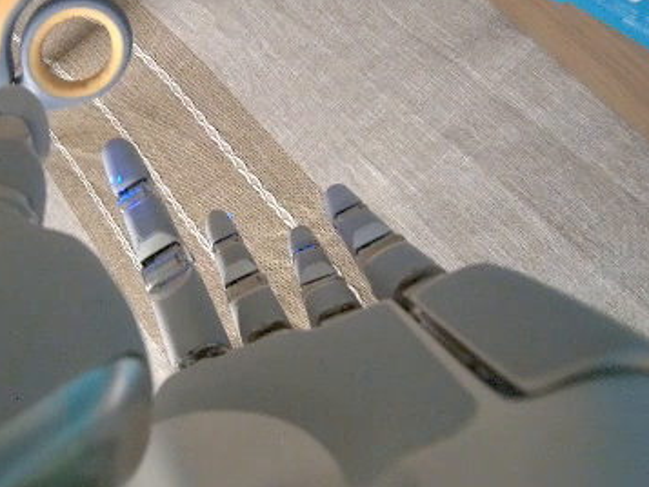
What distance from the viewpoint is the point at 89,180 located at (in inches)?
23.38

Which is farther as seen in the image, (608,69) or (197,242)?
(197,242)

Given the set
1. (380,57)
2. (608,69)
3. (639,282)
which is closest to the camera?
(608,69)

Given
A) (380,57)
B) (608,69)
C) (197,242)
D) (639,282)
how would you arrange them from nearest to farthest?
(608,69)
(639,282)
(380,57)
(197,242)

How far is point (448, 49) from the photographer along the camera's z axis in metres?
0.473

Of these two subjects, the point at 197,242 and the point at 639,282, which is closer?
the point at 639,282

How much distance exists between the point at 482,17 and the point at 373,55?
106mm

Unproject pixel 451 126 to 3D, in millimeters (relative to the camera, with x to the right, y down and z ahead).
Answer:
(126, -115, 473)

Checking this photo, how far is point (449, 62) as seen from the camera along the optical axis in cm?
47.3

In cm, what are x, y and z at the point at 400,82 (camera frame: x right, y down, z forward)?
(7.8, -16.5, 48.3)

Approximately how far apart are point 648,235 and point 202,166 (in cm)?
46.1

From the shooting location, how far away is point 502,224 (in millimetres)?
463

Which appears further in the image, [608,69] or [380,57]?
[380,57]

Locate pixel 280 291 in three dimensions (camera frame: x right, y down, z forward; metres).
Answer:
(-0.059, 0.056, 0.519)

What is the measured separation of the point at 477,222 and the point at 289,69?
267mm

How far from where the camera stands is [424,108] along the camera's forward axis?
47.9 cm

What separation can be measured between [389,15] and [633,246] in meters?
0.309

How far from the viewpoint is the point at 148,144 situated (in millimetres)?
563

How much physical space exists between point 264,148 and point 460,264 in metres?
0.255

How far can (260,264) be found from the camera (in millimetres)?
524

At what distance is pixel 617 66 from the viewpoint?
1.270 ft

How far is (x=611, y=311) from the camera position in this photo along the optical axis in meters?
0.446

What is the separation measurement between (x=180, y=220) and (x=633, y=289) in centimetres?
48.4
